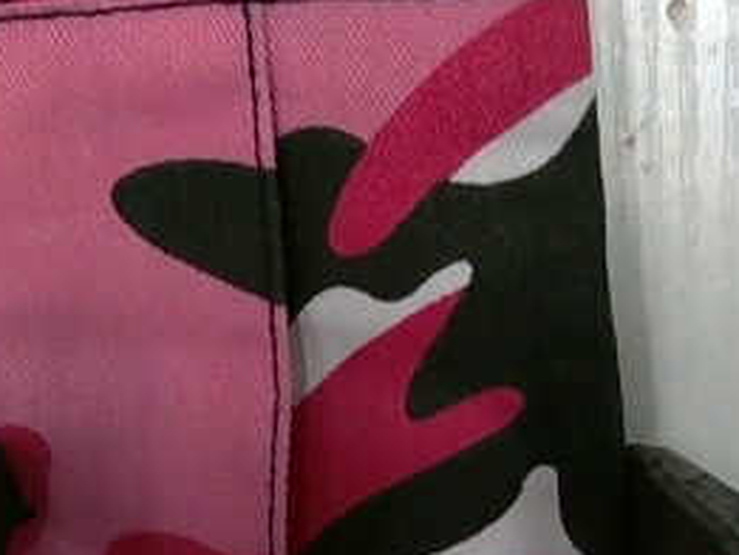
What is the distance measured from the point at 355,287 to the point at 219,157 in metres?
0.02

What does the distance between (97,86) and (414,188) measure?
40 millimetres

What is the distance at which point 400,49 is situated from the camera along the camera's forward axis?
131 millimetres

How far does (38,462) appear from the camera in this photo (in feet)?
0.46

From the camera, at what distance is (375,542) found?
141 millimetres

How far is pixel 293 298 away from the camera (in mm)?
137

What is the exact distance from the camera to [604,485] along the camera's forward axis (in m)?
0.14

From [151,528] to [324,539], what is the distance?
0.02 m

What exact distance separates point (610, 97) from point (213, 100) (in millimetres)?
49

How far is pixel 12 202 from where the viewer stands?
0.445ft

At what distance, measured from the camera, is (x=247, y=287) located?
0.446ft

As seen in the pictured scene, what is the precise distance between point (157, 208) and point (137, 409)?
2.6 cm

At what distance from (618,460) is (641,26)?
54 millimetres

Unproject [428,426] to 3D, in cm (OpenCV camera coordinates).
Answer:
(0.7, 1.9, 13.9)

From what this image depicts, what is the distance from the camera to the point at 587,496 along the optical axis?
14.0cm

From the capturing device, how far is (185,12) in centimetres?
13.1

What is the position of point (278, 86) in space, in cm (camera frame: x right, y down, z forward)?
(-1.1, -2.2, 13.2)

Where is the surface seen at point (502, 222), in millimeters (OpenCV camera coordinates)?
(16, -6, 135)
